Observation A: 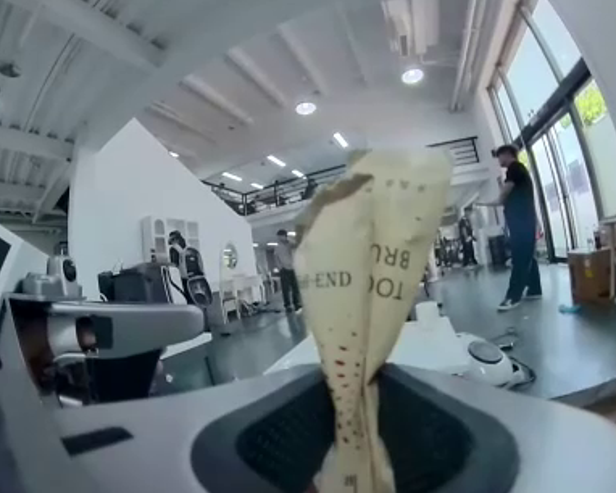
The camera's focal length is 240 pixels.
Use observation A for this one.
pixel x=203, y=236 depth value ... 4.89 meters
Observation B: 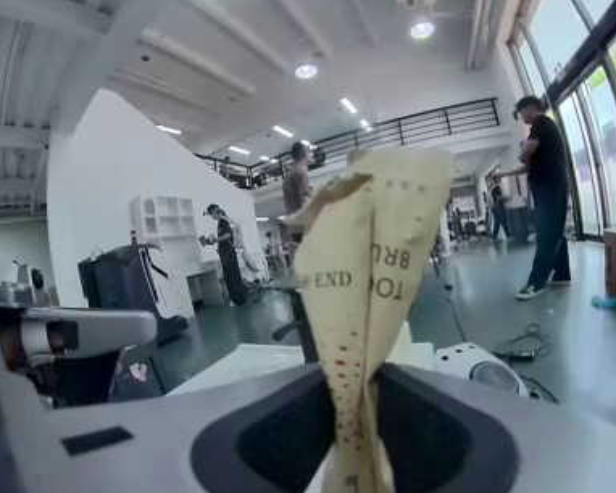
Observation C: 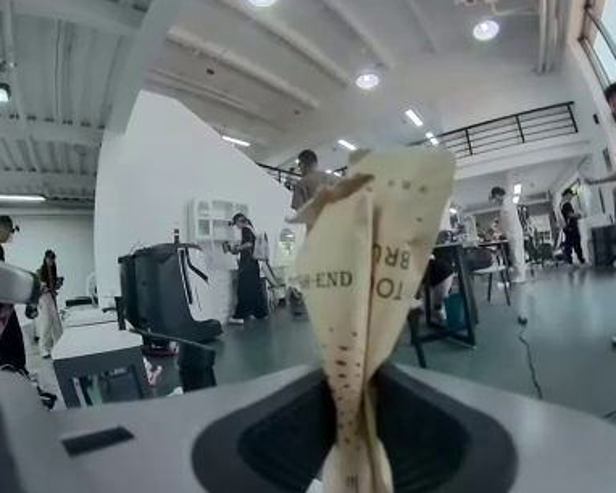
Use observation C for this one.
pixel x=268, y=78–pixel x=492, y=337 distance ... 7.89 meters
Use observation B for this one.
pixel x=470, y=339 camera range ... 1.25 meters
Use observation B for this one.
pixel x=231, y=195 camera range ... 5.50 meters
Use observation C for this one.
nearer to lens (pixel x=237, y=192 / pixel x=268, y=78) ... pixel x=237, y=192
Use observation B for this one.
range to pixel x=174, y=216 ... 4.08 meters
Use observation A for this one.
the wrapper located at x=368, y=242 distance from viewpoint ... 0.10 meters
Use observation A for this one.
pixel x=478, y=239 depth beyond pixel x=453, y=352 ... 4.91 meters
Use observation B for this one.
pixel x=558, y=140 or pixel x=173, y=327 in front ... pixel x=558, y=140
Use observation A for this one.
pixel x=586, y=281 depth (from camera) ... 1.33 meters
